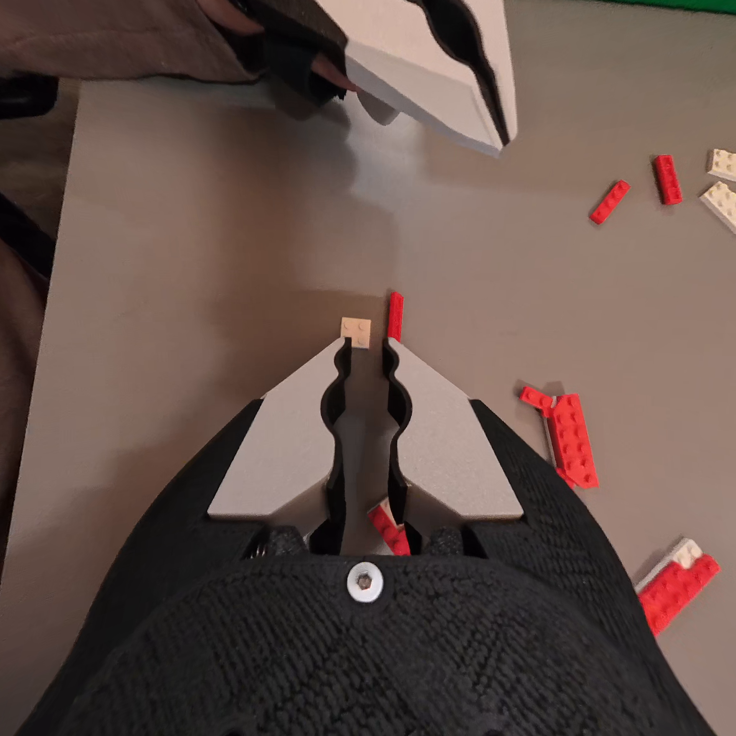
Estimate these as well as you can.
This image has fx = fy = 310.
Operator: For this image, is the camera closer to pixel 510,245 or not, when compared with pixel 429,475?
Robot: no
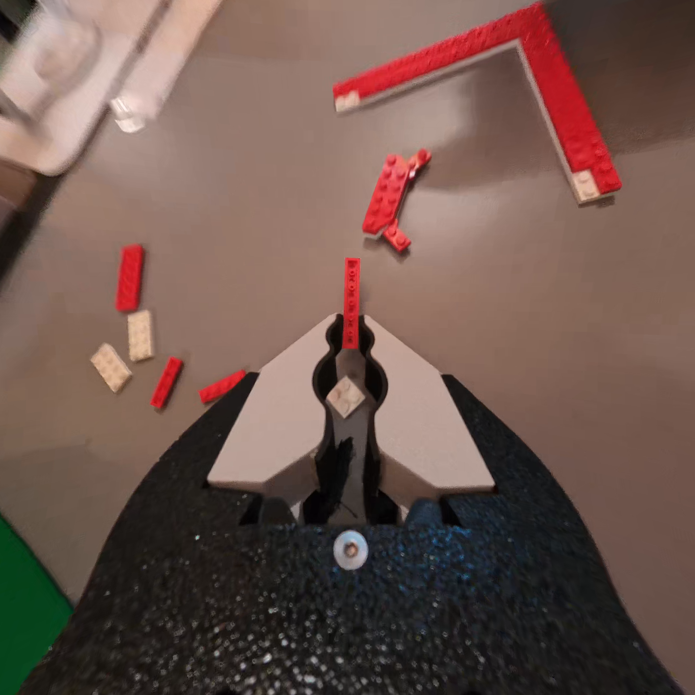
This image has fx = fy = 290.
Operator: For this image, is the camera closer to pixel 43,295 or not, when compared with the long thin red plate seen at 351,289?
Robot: no
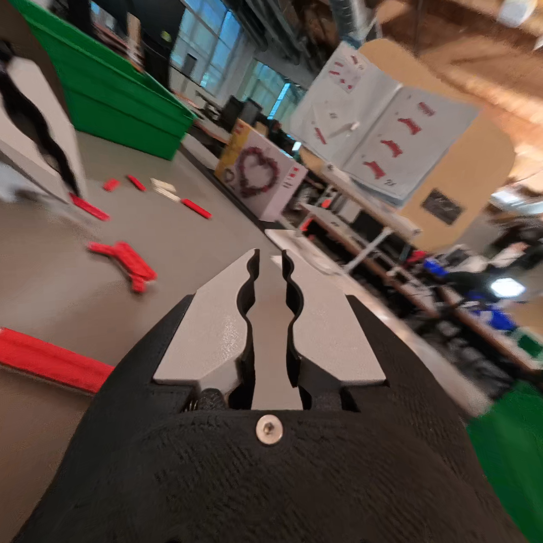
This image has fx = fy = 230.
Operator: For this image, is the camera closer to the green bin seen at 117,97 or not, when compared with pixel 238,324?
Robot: no
